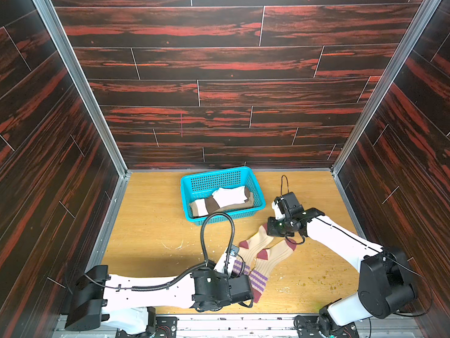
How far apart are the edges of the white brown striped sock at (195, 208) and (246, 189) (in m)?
0.249
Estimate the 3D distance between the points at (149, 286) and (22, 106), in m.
0.630
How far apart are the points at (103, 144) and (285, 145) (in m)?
0.890
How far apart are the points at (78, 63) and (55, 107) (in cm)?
20.1
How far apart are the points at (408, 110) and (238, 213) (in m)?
0.715
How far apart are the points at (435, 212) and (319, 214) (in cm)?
38.3
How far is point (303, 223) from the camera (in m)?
0.618
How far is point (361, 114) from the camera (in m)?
0.991
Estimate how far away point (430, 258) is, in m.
0.705
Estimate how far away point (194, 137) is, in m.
1.064
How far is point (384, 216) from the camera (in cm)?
89.1
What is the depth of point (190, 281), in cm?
49.2
